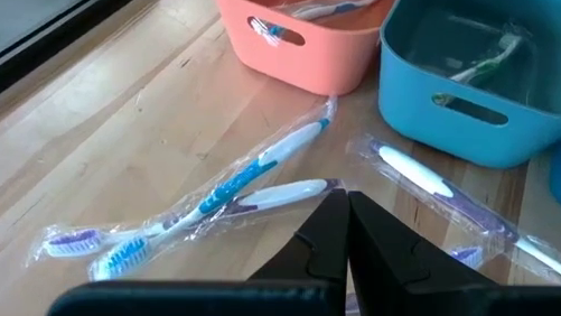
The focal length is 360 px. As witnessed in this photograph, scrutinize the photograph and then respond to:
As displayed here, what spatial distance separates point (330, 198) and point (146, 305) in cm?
6.7

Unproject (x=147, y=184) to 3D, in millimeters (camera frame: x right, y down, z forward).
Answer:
(-96, 19, 272)

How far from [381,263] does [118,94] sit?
1.015 feet

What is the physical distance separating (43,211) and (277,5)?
11.05 inches

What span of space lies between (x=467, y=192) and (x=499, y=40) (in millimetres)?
184

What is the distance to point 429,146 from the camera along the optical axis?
0.281 m

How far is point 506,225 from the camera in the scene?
0.788ft

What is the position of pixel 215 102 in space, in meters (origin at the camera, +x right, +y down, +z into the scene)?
(-0.055, -0.047, 0.314)

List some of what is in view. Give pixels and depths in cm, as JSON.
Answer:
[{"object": "table", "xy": [86, 137], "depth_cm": 29.8}]

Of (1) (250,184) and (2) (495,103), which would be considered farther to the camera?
(1) (250,184)

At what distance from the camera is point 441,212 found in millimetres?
249

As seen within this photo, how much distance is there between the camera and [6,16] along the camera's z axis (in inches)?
71.81

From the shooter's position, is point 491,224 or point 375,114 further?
point 375,114

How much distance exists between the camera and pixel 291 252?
68mm

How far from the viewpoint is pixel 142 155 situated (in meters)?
0.286

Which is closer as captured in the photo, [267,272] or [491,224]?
[267,272]

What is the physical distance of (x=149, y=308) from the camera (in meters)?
0.036

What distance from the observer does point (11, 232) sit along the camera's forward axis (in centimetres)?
25.5
